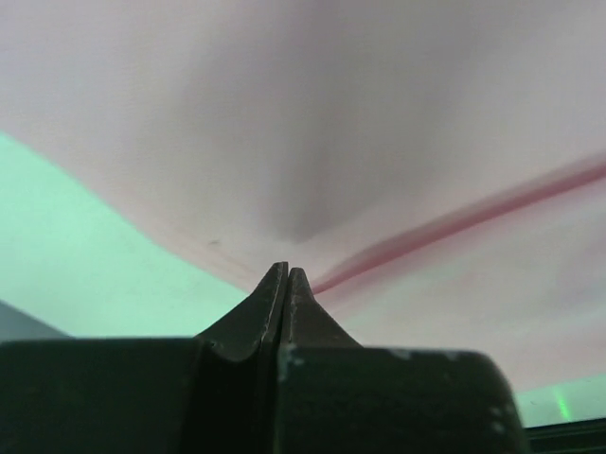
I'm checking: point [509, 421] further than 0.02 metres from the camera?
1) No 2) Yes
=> 2
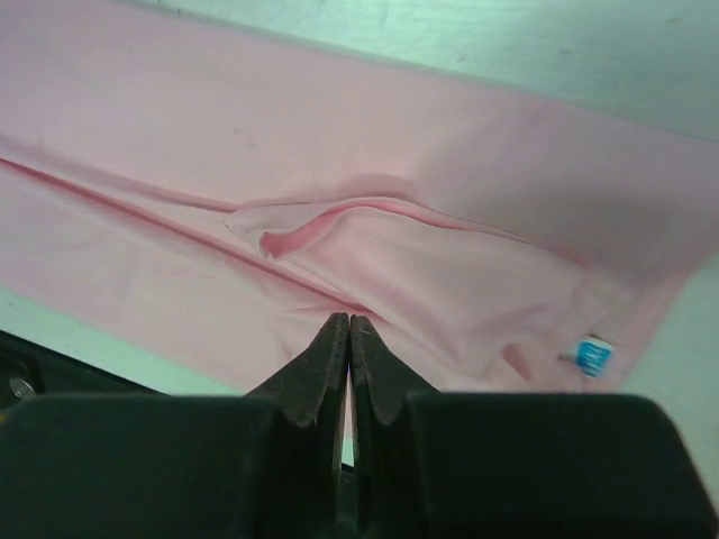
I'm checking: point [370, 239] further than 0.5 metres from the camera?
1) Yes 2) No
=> 2
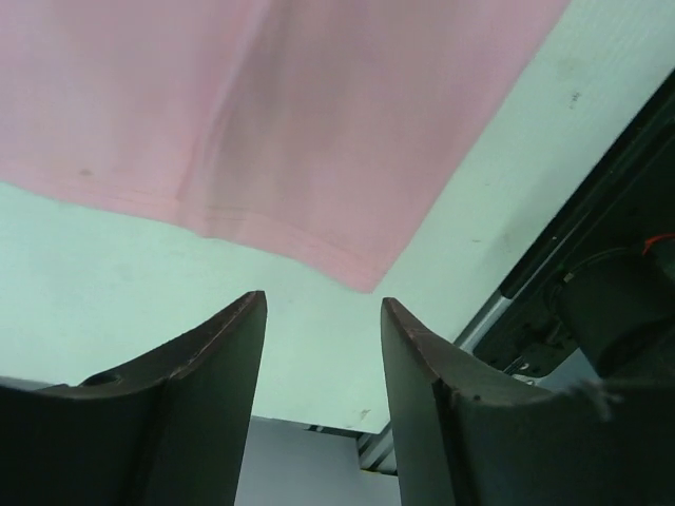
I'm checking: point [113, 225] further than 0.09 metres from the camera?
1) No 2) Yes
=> 2
